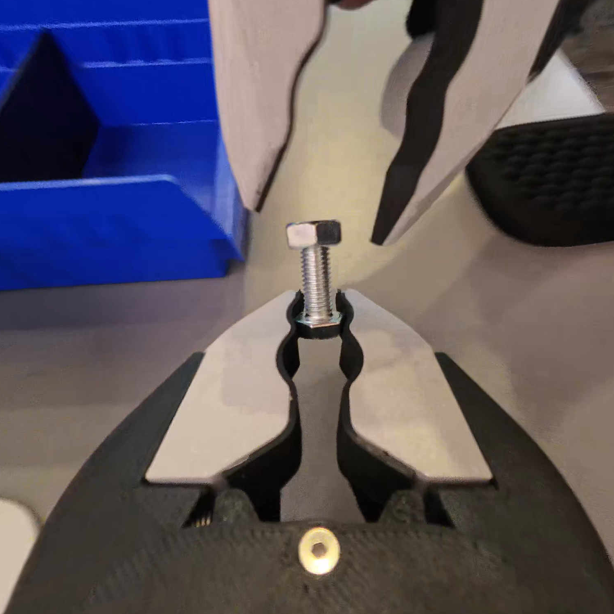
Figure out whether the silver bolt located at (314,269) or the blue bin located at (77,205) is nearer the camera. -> silver bolt
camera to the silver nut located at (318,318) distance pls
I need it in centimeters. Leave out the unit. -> 10.8
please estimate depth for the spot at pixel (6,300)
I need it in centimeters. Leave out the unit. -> 25.4
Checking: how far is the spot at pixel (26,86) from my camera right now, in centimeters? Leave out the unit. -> 25.2
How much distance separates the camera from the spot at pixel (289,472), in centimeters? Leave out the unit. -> 7.4
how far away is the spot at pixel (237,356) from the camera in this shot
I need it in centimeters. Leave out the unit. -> 9.2
